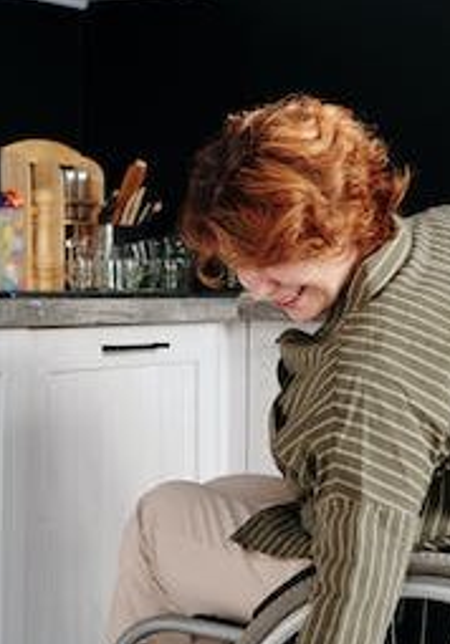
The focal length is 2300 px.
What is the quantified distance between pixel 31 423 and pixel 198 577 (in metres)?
0.56

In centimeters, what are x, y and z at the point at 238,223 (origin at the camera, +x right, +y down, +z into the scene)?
(2, -12, 272)

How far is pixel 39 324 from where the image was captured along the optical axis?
11.1 feet

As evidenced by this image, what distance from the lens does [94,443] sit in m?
3.58

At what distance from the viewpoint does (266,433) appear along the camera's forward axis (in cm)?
406

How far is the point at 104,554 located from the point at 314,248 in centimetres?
104

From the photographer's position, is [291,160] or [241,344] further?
[241,344]

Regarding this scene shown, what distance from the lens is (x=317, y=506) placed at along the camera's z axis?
2601mm

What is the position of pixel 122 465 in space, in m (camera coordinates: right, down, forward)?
(-0.16, 0.23, 3.66)

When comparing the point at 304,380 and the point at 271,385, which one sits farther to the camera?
the point at 271,385

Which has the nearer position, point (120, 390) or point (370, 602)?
point (370, 602)

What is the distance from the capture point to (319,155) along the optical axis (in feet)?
8.97

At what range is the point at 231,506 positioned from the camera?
9.70ft

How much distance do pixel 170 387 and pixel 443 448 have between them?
1237mm

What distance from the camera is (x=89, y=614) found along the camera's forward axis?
357cm

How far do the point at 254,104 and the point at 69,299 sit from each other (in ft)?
4.45

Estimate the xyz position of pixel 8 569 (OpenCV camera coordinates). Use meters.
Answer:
(-0.32, 0.36, 3.36)

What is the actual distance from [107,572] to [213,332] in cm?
56

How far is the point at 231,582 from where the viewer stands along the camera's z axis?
2.92 m

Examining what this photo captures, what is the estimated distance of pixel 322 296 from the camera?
2764mm

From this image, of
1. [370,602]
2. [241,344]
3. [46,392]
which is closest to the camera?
[370,602]

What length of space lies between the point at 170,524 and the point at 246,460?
113cm

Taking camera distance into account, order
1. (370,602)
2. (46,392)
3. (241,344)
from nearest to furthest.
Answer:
(370,602), (46,392), (241,344)
